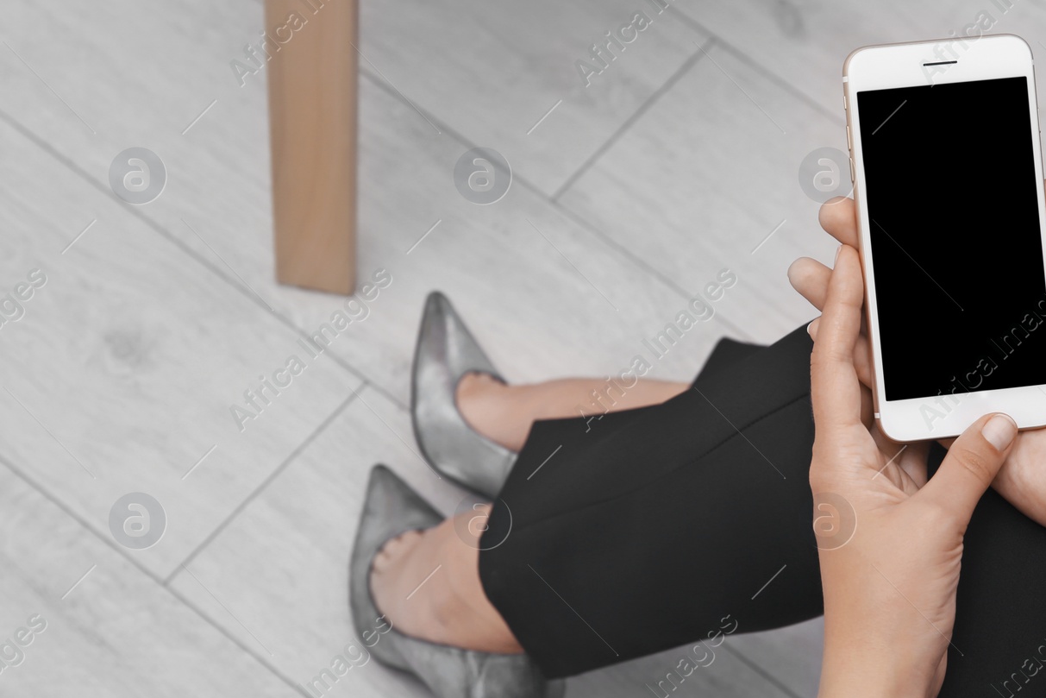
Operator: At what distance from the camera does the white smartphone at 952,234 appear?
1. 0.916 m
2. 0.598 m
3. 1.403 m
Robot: 2. 0.598 m
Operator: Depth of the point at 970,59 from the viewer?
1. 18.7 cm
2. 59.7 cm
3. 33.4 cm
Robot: 2. 59.7 cm
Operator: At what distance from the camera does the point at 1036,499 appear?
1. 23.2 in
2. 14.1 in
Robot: 1. 23.2 in
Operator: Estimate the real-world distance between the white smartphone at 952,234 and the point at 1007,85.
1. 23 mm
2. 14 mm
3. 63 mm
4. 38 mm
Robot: 3. 63 mm
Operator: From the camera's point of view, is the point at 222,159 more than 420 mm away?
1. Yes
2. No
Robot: 1. Yes
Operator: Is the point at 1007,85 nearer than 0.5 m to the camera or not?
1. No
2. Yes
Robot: 1. No
